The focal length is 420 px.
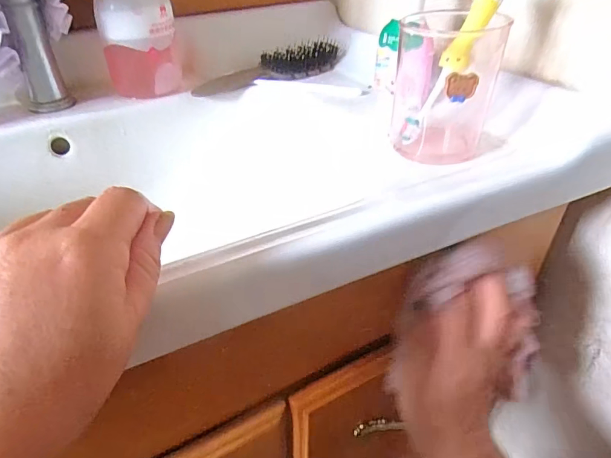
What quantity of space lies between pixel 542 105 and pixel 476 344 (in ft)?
0.709

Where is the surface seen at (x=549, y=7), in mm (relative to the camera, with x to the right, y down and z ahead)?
(203, -186, 373)

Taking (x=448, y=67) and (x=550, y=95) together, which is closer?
(x=448, y=67)

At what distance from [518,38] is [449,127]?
0.111 m

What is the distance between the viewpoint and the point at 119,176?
0.498 meters

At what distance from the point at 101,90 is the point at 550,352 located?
23.93 inches

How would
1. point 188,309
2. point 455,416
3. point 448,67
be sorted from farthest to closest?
point 448,67 > point 455,416 > point 188,309

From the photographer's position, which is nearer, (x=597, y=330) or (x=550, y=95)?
(x=550, y=95)

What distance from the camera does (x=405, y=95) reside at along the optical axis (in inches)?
15.73

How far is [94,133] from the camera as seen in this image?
46.3 cm

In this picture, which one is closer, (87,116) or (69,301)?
(69,301)

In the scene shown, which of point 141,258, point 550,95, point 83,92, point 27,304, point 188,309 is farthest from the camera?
point 83,92

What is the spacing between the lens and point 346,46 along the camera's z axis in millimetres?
580

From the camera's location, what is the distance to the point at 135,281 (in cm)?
16.9

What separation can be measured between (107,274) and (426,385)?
0.813 feet

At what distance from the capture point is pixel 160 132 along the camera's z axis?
49.4 cm

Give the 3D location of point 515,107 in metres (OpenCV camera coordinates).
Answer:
(0.183, -0.107, 0.388)

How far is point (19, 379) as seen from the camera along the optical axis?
0.126 meters

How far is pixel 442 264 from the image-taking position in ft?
0.961

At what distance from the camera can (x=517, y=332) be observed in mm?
314

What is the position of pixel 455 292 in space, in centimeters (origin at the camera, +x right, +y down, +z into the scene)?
(9.9, 4.3, 29.2)

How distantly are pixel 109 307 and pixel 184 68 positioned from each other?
470 millimetres

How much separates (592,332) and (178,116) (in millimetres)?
487
